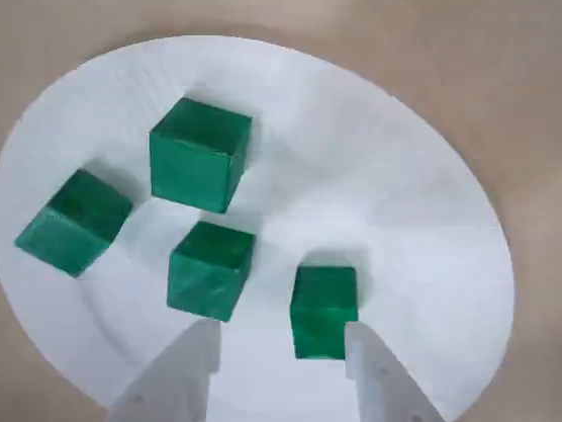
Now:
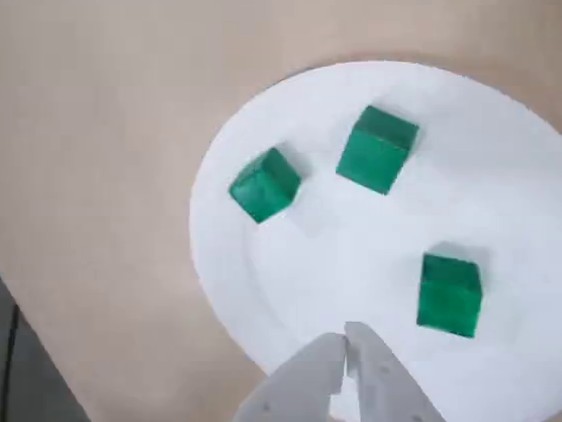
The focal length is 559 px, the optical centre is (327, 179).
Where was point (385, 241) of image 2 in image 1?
hidden
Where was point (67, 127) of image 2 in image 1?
out of view
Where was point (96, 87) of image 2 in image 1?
out of view
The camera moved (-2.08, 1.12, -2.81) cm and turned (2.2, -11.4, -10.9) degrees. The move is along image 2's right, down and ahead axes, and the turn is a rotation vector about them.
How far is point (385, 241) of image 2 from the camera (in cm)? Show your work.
Match in image 1: hidden, so can't triangulate
Estimated depth ≈ 18.8 cm
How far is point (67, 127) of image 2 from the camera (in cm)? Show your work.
Match in image 1: out of view, so can't triangulate
Estimated depth ≈ 22.7 cm
